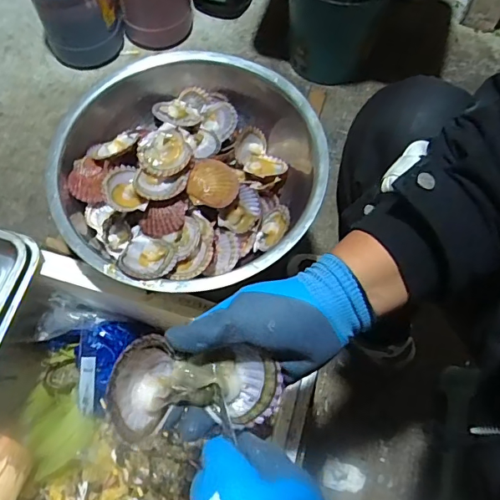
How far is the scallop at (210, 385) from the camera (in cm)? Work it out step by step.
Edges: (105, 394), (282, 378)
Actual size ≈ 13.7 cm
Size in the image = √((282 - 105)² + (394 - 378)²) = 178 px
Focal length ≈ 470 px
Distance = focal length × actual size / size in the image = 470 × 13.7 / 178 = 36.2 cm
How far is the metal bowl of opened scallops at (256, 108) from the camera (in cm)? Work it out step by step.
Edges: (46, 171), (329, 171)
Actual size ≈ 40.6 cm
Size in the image = 329 - 46 = 283 px
Distance = focal length × actual size / size in the image = 470 × 40.6 / 283 = 67.4 cm
